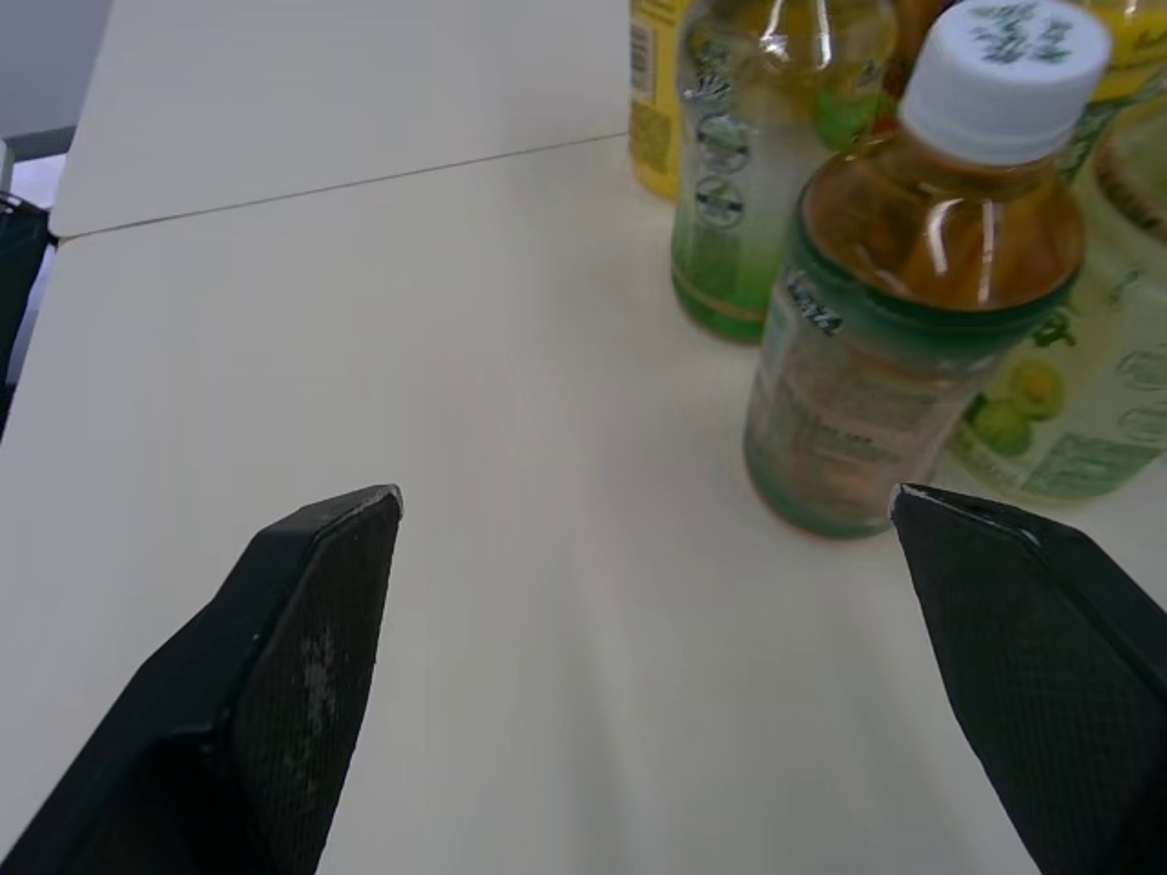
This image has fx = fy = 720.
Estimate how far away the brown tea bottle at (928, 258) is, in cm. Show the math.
True size: about 5.8 cm
Endpoints: (817, 171), (1025, 334)
Size in pixels = sqrt((1025 - 817)^2 + (334 - 171)^2) = 264 px
Distance from the camera = focal length * true size / size in pixels = 720 * 5.8 / 264 = 15.8 cm
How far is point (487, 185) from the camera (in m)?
0.345
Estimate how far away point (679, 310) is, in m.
0.290
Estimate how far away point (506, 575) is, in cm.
22.9
